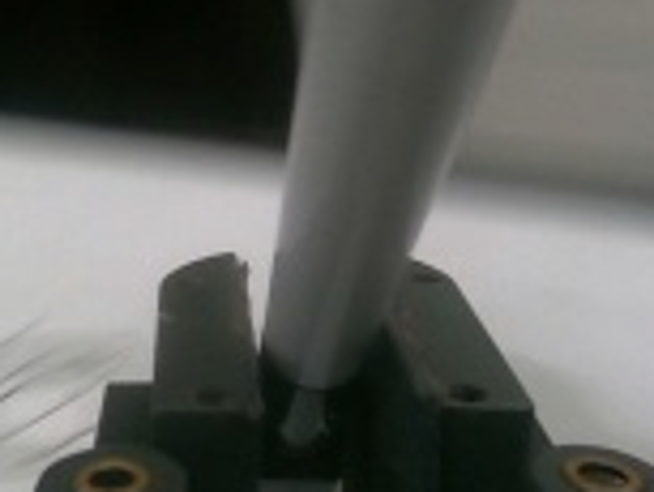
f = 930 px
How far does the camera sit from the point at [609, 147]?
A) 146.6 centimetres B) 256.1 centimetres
A
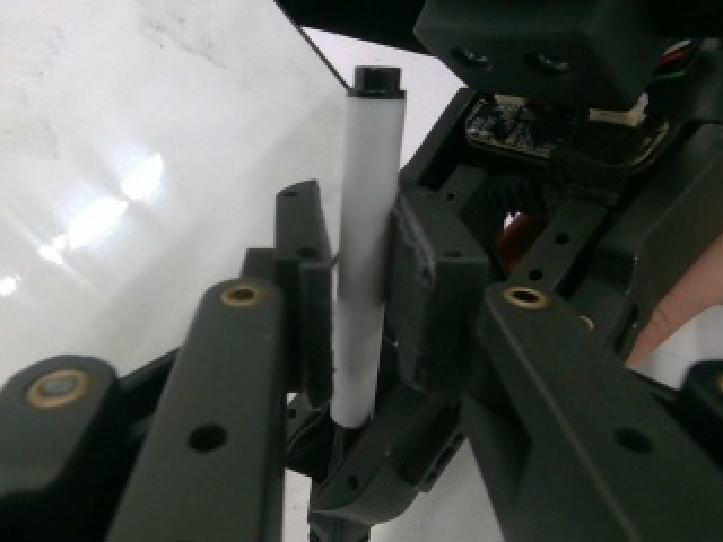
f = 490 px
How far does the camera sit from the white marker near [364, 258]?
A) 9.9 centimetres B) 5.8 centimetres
A
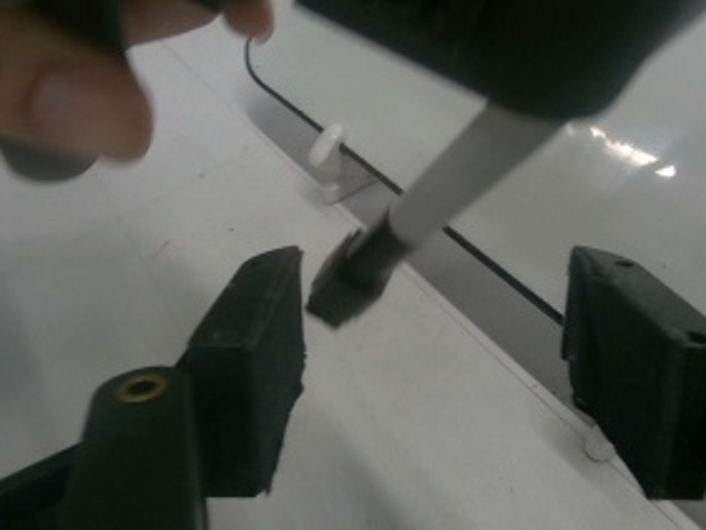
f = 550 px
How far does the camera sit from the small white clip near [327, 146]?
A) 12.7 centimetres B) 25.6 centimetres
B
